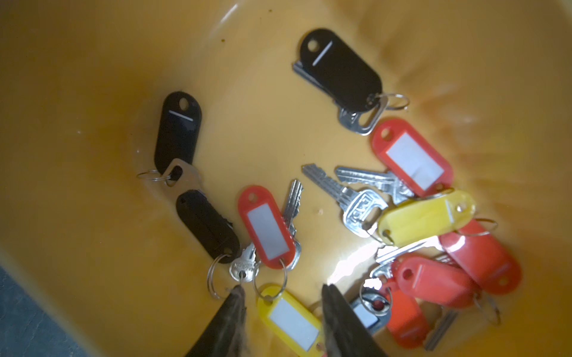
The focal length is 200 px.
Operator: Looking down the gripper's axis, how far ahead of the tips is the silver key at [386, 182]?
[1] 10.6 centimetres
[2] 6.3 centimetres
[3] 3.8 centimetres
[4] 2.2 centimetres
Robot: 3
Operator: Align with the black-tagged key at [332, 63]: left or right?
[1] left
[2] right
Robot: 2
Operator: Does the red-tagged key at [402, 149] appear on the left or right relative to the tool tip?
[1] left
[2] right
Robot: 2
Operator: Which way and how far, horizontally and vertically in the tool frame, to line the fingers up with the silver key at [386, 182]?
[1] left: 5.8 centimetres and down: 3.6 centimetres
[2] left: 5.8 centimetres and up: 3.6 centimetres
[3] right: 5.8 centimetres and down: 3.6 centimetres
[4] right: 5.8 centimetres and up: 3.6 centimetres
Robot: 4
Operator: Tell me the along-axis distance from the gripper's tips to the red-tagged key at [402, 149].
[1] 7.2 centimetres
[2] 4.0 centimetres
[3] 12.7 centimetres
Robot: 2
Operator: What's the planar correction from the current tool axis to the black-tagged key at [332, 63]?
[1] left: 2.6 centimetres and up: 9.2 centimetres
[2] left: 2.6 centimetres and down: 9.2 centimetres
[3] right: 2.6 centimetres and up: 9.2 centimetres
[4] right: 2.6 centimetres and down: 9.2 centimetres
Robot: 3
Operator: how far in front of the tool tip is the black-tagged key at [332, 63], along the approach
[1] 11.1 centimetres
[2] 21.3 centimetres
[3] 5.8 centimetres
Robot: 3
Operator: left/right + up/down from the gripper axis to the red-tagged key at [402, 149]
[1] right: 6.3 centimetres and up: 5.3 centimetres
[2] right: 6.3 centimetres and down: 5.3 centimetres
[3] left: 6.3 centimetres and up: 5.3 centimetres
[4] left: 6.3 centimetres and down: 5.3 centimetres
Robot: 1
